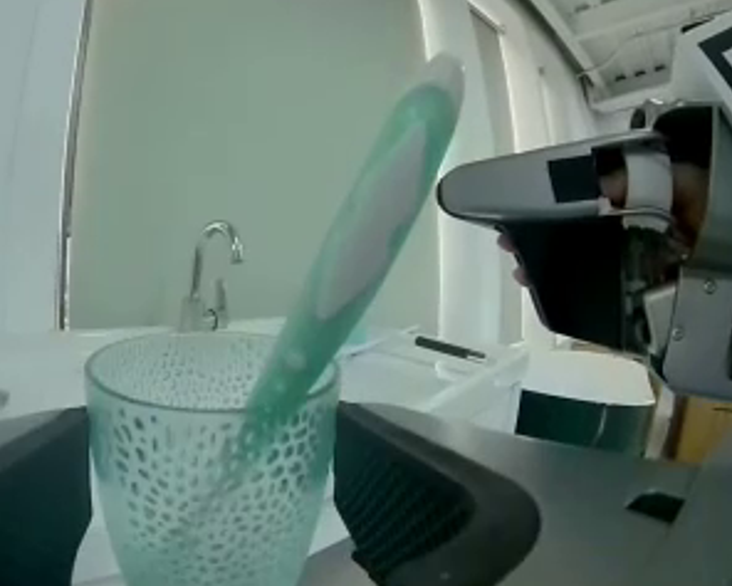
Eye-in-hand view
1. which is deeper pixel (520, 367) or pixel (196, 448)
pixel (520, 367)
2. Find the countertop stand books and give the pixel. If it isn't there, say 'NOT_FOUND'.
NOT_FOUND
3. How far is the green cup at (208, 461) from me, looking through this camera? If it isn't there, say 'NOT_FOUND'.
7 centimeters
